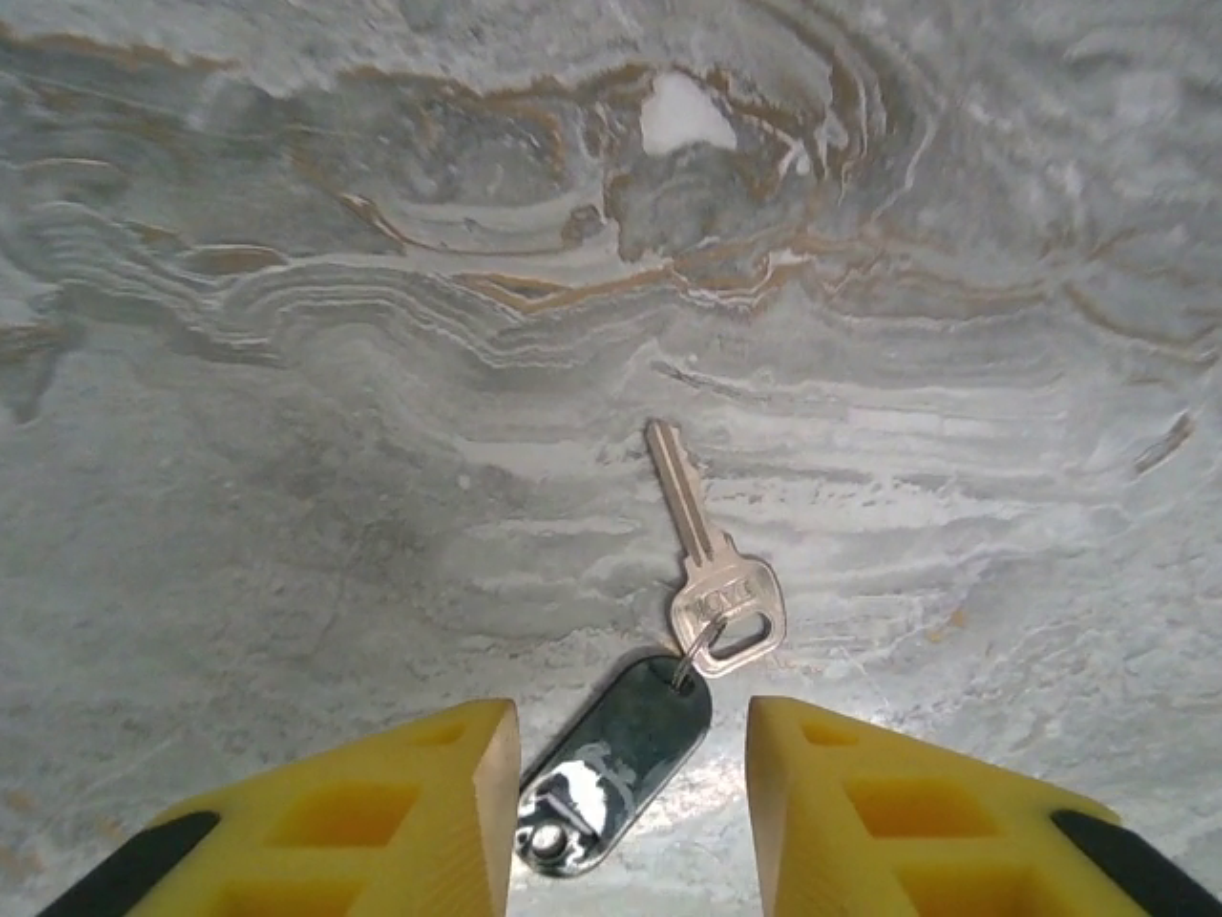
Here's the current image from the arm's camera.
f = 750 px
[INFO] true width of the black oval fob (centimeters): 2.3
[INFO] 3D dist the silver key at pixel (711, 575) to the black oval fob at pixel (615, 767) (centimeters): 4.2
